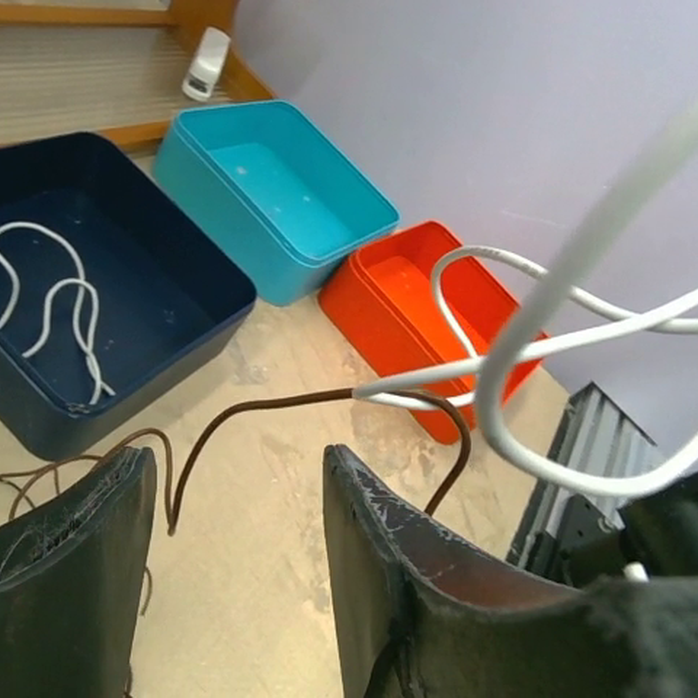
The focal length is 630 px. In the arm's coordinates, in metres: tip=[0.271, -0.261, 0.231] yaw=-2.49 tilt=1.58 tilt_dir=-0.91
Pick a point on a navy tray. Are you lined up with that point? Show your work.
Navy tray: at (66, 182)
Going straight down, the gripper lands at: (39, 695)
Offset right in the image ≈ -0.072 m (as if seen from straight overhead; perspective puts the point's pixel right of the landing spot)
Offset up in the image ≈ 0.352 m
Image right, in the arm's axes = (cos(yaw), sin(yaw)) = (cos(-2.49), sin(-2.49)) = (-0.795, -0.606)
Image up, in the arm's axes = (-sin(yaw), cos(yaw)) = (0.606, -0.795)
Move = offset right × image right + offset up × image up = -0.072 × (-0.795, -0.606) + 0.352 × (0.606, -0.795) = (0.271, -0.236) m
New position = tip + move = (0.271, -0.261) + (0.271, -0.236) = (0.542, -0.497) m
Distance to move = √(0.271² + (-0.236)²) = 0.359 m
Lined up (within 0.02 m)? 0.359 ≥ 0.02, so no
